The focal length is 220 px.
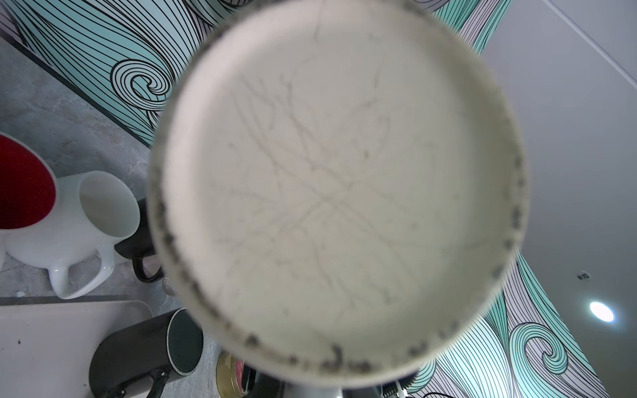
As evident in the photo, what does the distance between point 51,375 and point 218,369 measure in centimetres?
32.7

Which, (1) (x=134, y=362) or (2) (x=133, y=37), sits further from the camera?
(2) (x=133, y=37)

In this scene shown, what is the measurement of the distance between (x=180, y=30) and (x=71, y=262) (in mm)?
375

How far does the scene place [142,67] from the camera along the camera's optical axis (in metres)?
0.418

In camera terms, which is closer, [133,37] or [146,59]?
[133,37]

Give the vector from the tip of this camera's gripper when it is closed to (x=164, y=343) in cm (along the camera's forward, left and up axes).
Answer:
(17.5, 17.9, -10.5)

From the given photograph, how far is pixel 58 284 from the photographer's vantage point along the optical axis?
9.96 inches

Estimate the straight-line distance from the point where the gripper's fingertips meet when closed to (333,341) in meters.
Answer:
0.033

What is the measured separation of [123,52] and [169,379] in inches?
19.19

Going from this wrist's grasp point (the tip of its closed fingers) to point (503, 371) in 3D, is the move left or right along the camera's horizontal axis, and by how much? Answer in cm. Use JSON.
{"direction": "right", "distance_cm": 55.9}

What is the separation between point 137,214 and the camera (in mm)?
304

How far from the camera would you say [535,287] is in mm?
715

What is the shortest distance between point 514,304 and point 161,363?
3.064 feet

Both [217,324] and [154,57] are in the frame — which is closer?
[217,324]

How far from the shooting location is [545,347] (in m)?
0.665

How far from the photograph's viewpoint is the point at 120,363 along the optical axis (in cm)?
26.8

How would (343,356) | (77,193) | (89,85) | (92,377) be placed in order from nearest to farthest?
(343,356) → (77,193) → (92,377) → (89,85)

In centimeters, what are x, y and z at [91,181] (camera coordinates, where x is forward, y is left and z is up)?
(26.4, 26.3, 2.6)

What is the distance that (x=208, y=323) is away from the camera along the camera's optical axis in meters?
0.068

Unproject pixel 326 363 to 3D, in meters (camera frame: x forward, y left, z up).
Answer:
(0.064, -0.004, -0.042)

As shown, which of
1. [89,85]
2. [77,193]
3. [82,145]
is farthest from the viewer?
[89,85]

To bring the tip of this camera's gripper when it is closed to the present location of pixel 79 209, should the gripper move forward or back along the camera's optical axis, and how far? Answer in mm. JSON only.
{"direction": "forward", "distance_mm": 136}

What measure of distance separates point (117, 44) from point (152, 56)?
1.89 inches

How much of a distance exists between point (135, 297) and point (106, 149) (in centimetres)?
24.9

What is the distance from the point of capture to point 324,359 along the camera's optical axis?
0.064 meters

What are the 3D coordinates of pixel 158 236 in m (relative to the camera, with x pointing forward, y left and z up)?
(0.074, 0.052, -0.010)

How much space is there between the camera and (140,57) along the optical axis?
1.324ft
